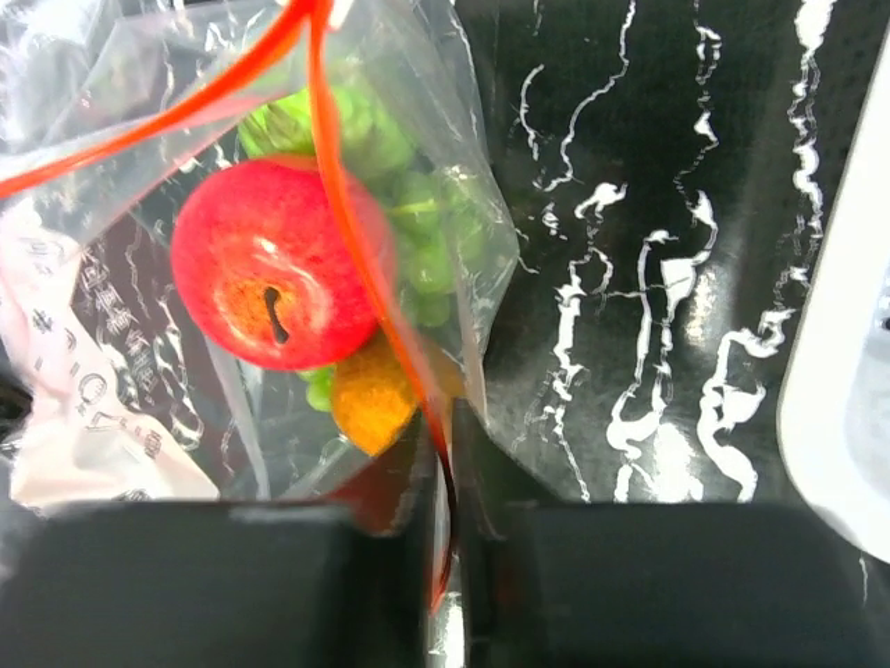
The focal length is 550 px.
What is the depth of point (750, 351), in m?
0.232
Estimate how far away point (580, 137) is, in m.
0.241
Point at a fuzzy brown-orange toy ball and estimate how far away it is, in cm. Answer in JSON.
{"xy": [376, 402], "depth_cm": 19.6}
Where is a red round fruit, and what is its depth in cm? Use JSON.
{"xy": [267, 279], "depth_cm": 17.3}
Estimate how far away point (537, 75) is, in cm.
24.3
